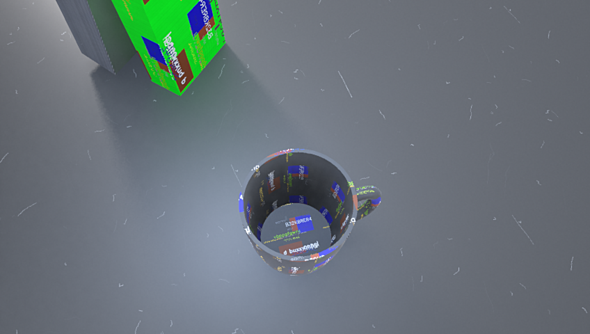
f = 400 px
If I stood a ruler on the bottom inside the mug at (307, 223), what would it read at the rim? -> 3.5 inches
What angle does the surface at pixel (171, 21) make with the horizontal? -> 90°
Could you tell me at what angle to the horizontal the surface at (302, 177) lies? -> 87°
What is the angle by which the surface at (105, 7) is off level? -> 77°
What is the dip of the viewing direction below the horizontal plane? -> 65°
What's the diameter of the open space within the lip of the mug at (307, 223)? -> 3.0 inches
